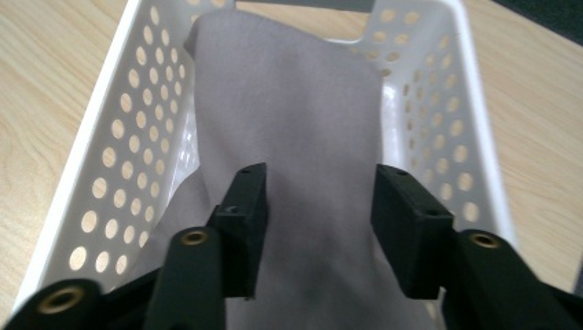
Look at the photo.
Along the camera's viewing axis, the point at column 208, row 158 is 179 mm out.
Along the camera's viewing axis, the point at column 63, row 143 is 193 mm out.
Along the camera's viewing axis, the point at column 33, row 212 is 176 mm out.
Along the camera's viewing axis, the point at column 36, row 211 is 176 mm out.
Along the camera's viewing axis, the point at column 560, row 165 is 211 mm out.
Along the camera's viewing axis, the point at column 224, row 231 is 71 mm out.
